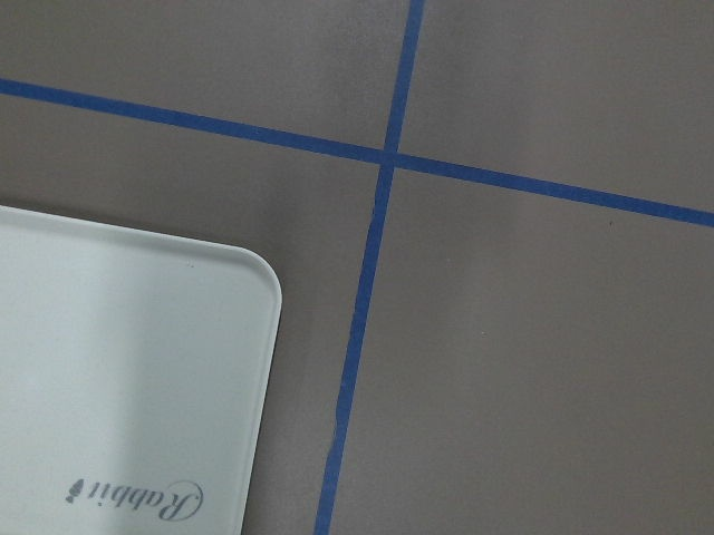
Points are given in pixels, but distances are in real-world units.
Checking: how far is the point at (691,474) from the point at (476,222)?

235 mm

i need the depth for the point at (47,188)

346 mm

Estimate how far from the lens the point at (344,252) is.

356 mm

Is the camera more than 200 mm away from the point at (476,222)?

Yes

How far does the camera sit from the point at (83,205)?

347 mm

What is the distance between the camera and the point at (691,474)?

363 mm

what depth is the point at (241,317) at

346 mm

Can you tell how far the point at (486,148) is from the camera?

363 mm

